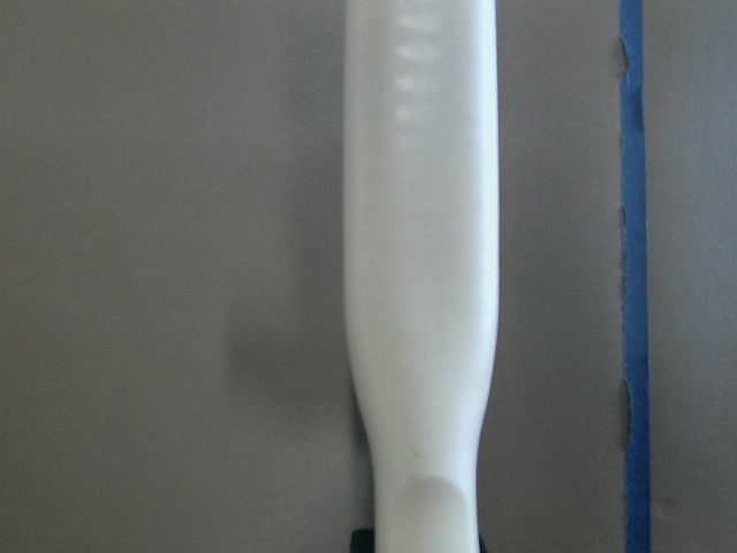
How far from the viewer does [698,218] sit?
22.8 centimetres

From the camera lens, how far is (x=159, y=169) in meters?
0.237

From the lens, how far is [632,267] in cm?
22.7

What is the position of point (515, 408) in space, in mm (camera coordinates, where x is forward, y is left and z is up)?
(222, -61, -56)

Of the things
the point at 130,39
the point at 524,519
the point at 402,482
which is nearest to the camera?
the point at 402,482

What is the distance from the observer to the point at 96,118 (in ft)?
0.786

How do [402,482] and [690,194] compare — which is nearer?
[402,482]

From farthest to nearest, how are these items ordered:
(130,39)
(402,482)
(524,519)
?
(130,39), (524,519), (402,482)

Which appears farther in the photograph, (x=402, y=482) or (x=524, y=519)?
(x=524, y=519)

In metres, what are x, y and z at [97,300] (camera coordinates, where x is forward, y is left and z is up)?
(0.232, 0.119, -0.011)

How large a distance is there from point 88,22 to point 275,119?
0.100 metres

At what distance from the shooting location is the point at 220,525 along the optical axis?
0.728ft

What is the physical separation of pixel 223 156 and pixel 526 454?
18.2 centimetres

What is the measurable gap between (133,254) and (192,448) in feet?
0.289

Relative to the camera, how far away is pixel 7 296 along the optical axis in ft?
0.766

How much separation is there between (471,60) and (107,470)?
21.4 centimetres

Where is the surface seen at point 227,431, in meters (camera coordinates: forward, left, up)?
(0.225, 0.060, -0.066)

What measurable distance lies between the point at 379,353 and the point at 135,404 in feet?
0.453

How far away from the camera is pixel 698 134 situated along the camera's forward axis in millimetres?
231

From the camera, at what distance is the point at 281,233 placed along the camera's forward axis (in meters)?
0.232

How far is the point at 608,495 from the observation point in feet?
0.715

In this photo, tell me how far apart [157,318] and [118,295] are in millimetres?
20

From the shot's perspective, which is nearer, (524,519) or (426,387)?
(426,387)
